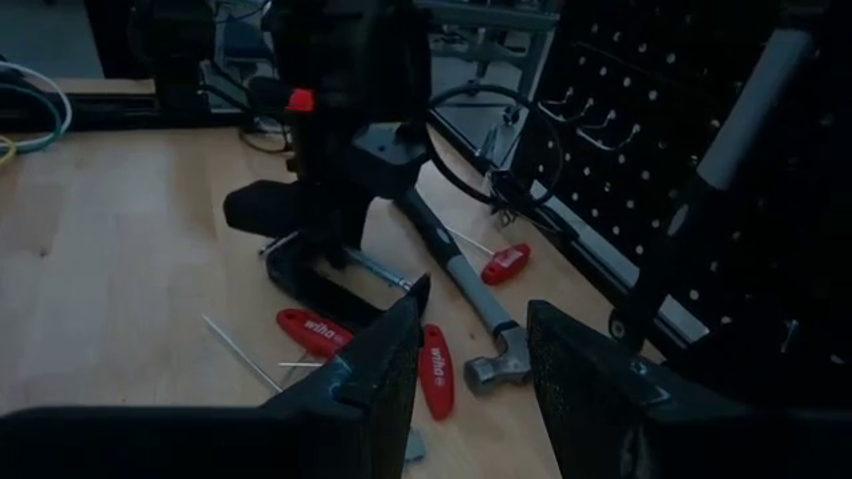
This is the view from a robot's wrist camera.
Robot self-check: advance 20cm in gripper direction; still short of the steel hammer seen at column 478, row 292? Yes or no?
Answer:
yes
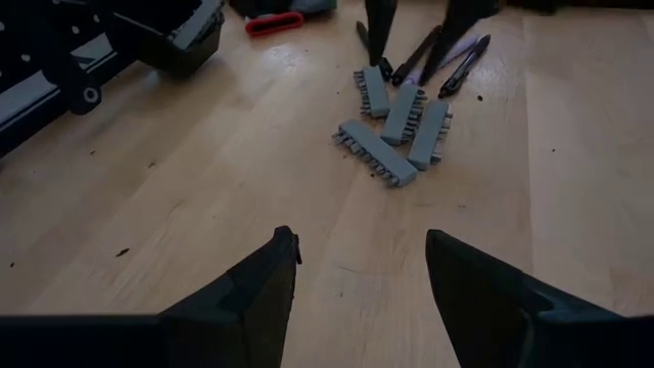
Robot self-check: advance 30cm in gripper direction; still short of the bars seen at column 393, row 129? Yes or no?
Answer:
no
